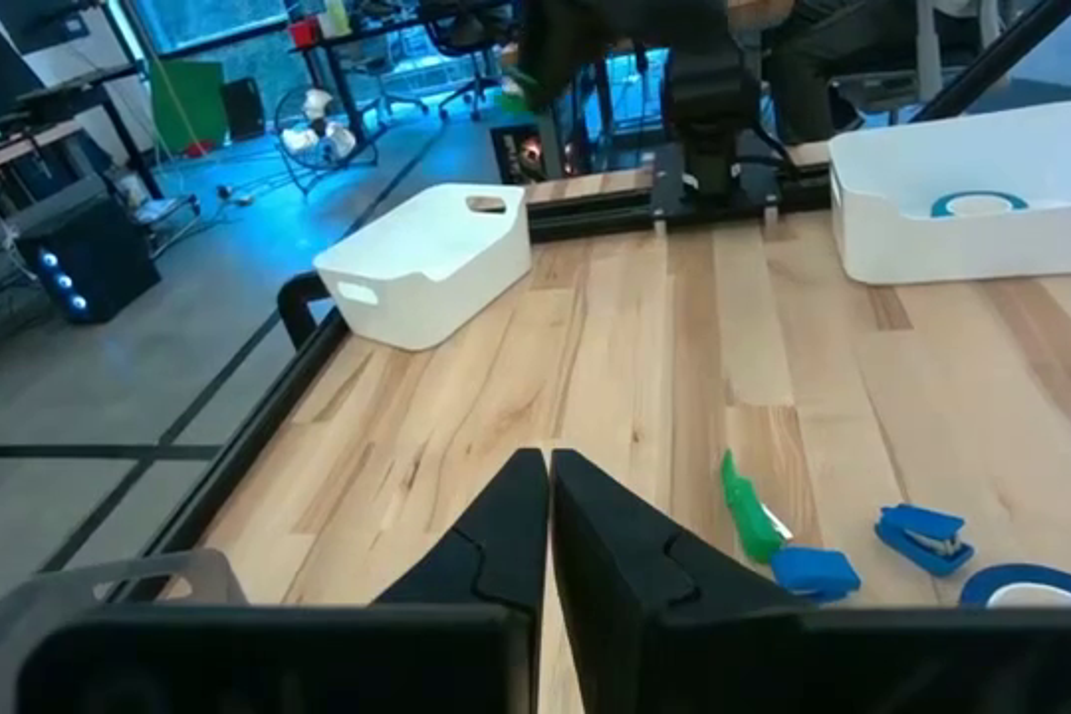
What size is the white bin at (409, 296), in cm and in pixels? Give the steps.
True size: about 20.8 cm
Opposite edges: (345, 319), (524, 210)
Size in the image = sqrt((524 - 345)^2 + (319 - 210)^2) = 210 px
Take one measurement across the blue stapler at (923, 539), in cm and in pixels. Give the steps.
True size: about 2.7 cm
Opposite edges: (913, 561), (937, 512)
Size in the image = sqrt((937 - 913)^2 + (561 - 512)^2) = 55 px
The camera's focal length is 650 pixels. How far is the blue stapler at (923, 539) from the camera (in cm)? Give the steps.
Depth = focal length * true size / size in the image = 650 * 2.7 / 55 = 31.9 cm
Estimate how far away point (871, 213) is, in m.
0.475
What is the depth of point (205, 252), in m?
3.683
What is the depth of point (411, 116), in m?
5.083
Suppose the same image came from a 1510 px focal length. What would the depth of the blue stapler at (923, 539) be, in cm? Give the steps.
Depth = focal length * true size / size in the image = 1510 * 2.7 / 55 = 74.1 cm
